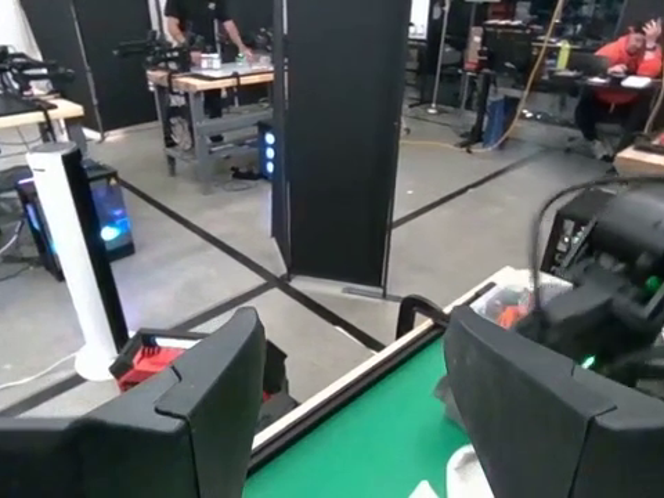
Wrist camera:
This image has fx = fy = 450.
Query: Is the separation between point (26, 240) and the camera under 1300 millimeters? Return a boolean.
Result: False
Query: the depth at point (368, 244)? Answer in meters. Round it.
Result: About 2.20 meters from the camera.
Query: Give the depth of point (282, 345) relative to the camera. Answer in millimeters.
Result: 1980 millimeters or so.
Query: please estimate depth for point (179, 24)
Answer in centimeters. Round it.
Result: Roughly 339 centimeters.
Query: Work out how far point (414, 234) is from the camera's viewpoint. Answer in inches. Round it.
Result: About 116 inches from the camera.
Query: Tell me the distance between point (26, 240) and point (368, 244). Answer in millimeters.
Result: Best guess: 2247 millimeters.
